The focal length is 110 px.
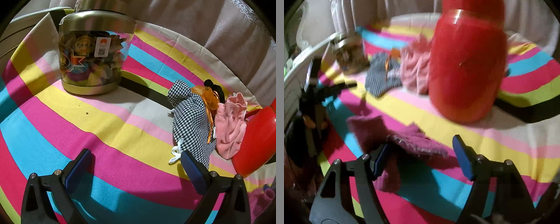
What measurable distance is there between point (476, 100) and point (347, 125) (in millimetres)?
264

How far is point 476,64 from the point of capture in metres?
0.11

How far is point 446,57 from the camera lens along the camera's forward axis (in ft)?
0.39

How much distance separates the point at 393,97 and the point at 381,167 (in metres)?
0.19

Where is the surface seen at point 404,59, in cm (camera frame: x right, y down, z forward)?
(-4.1, -12.5, 23.3)

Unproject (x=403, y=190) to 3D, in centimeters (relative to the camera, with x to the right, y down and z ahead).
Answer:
(-2.7, 11.6, 12.6)

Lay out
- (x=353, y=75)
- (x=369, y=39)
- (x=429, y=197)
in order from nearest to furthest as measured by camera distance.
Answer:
(x=429, y=197) → (x=353, y=75) → (x=369, y=39)

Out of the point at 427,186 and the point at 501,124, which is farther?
the point at 501,124

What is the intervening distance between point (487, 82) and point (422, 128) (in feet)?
0.43

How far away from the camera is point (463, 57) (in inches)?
4.20

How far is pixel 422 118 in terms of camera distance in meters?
0.20

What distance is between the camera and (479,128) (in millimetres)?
177

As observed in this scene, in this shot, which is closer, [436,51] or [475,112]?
[436,51]

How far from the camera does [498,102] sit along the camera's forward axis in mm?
208

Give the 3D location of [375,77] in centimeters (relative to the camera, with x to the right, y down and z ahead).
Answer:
(-12.6, -9.2, 25.7)

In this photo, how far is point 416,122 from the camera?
20.0 centimetres

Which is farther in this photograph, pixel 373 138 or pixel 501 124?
pixel 501 124

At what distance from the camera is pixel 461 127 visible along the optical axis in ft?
0.61

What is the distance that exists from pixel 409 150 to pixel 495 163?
3.43 inches

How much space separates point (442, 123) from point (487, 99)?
9.1 centimetres

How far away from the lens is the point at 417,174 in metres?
0.14

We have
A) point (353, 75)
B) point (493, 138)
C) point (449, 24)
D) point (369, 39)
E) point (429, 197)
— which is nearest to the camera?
point (449, 24)

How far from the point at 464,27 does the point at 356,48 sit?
0.40 m
